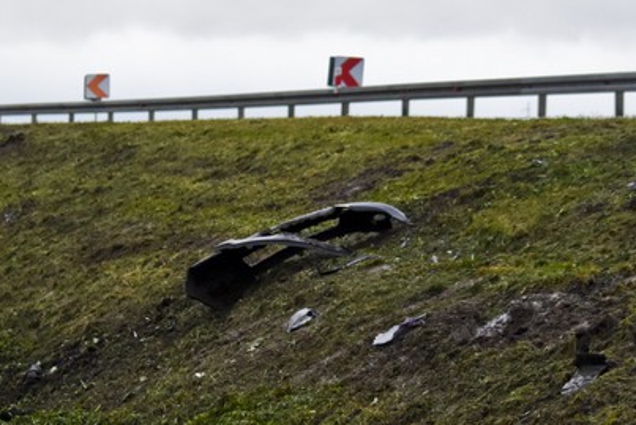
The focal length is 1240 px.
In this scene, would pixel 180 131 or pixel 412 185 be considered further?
pixel 180 131

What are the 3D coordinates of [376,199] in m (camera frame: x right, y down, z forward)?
(0.74, -0.16, 15.93)

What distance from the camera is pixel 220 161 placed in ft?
69.1

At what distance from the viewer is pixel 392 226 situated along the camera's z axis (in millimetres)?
14482

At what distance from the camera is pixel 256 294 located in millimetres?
13738

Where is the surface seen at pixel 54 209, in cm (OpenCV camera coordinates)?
(-448, -6, 2078)

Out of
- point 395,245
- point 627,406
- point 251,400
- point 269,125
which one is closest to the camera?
point 627,406

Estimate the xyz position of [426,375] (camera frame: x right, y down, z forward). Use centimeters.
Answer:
(87, 130, 990)

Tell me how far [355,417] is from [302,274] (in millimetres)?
4144

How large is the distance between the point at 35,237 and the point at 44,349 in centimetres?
498

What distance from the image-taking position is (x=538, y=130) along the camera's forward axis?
1737 centimetres

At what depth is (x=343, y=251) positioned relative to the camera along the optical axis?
1390 cm

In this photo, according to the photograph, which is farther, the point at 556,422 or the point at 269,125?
the point at 269,125

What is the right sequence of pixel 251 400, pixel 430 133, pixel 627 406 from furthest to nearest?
pixel 430 133, pixel 251 400, pixel 627 406

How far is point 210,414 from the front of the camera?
11.0m

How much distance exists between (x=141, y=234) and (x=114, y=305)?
2711 mm

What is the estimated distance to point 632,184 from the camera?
13.2m

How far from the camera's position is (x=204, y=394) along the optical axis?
1166cm

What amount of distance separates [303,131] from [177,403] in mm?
10861

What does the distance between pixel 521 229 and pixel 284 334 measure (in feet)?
8.88

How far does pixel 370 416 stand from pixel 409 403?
318 mm

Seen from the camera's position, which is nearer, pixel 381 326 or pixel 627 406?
pixel 627 406

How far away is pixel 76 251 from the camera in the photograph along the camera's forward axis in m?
18.0
